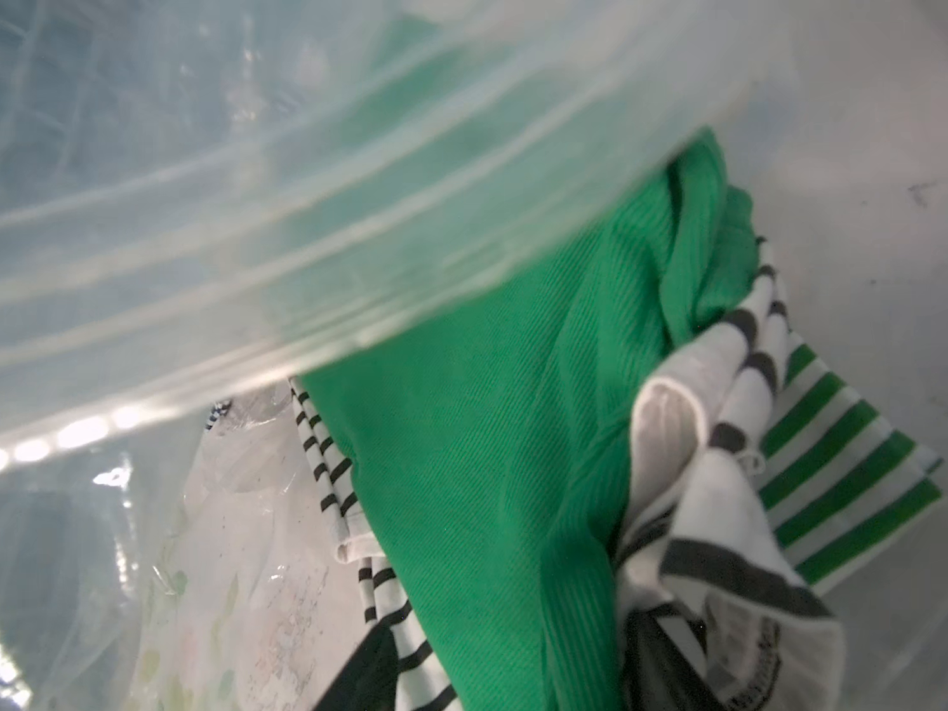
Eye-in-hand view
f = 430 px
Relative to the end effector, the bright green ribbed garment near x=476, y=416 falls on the left.
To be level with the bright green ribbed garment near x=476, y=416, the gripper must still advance 6.8 centimeters.
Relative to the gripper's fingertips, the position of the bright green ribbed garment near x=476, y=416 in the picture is higher.
